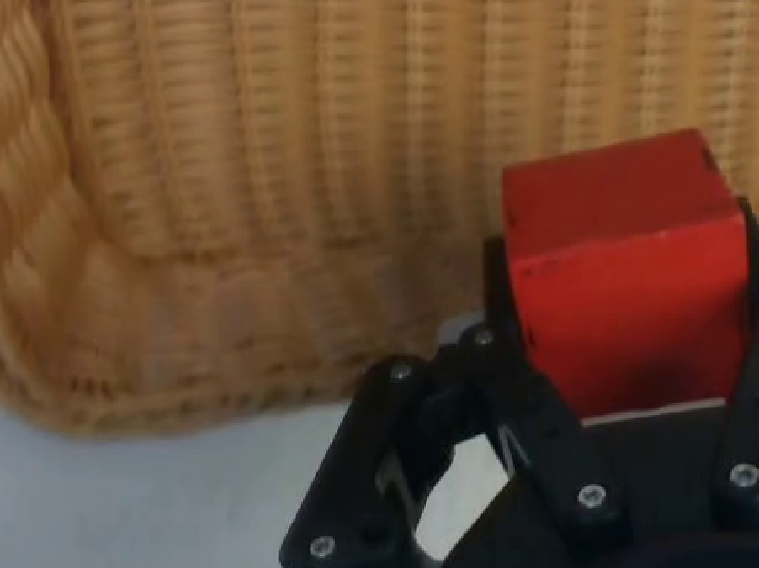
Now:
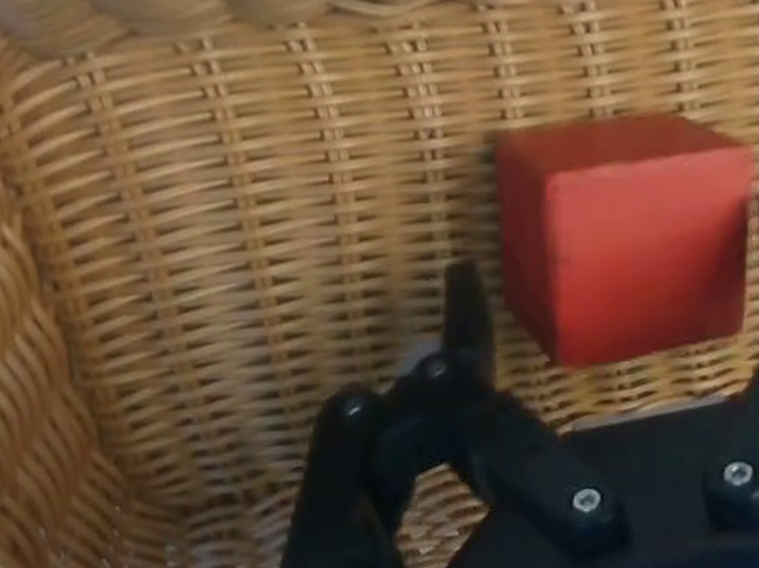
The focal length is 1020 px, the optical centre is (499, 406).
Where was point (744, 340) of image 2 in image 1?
hidden
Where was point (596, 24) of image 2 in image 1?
out of view
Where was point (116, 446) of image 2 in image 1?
[88, 184]
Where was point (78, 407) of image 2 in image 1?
[55, 133]
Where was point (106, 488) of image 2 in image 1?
[74, 221]
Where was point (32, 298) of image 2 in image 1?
[24, 12]
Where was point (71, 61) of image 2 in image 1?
out of view
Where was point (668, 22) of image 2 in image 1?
out of view
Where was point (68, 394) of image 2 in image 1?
[46, 116]
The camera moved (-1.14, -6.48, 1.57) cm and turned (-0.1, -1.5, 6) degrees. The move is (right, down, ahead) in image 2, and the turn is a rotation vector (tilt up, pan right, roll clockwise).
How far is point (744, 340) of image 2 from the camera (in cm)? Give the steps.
Same point in image 1: hidden, so can't triangulate
Depth ≈ 33.5 cm
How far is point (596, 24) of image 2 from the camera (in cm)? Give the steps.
Same point in image 1: out of view, so can't triangulate
Depth ≈ 27.7 cm
